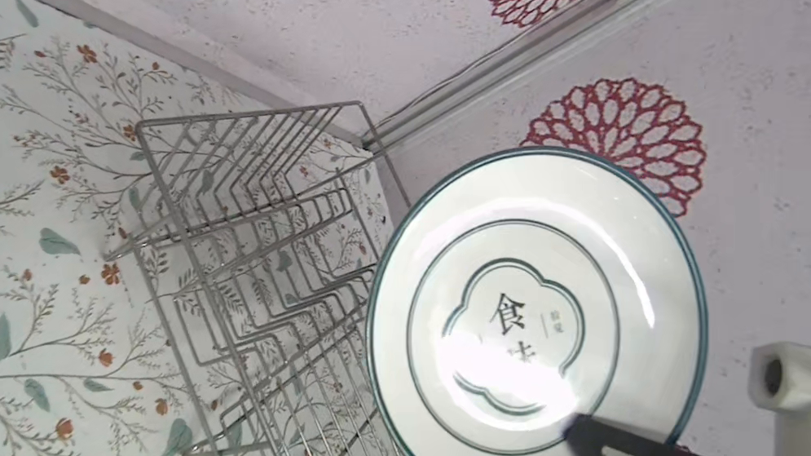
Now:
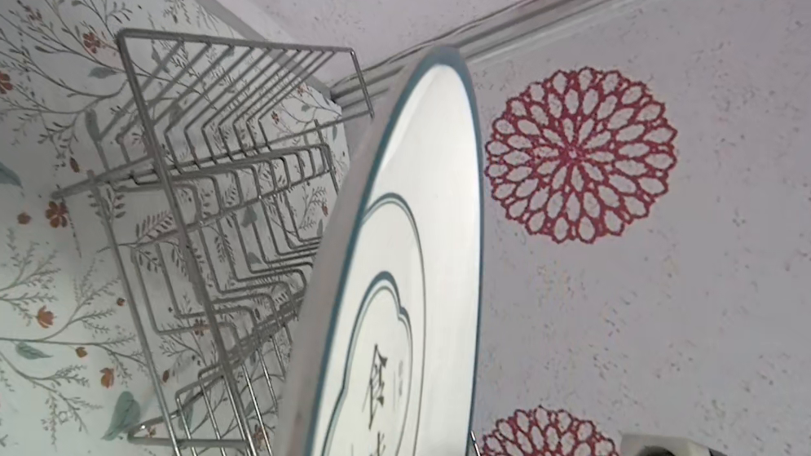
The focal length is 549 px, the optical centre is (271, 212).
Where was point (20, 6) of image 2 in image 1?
[72, 114]
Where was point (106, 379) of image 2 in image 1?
[160, 408]
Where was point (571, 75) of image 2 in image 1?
[588, 89]
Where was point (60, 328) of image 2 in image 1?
[119, 366]
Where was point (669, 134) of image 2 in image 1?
[694, 130]
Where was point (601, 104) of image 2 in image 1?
[622, 111]
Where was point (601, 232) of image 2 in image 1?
hidden
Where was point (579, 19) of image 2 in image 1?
[587, 36]
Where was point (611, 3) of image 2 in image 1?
[615, 16]
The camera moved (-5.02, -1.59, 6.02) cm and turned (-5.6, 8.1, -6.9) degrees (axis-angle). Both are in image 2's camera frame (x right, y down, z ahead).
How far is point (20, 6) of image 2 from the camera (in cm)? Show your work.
Match in image 1: (72, 114)
Lens distortion: small, but non-square pixels can throw off triangulation
Estimated depth ≈ 35.9 cm
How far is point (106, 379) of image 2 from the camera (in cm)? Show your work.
Match in image 1: (160, 408)
Lens distortion: small, but non-square pixels can throw off triangulation
Estimated depth ≈ 34.5 cm
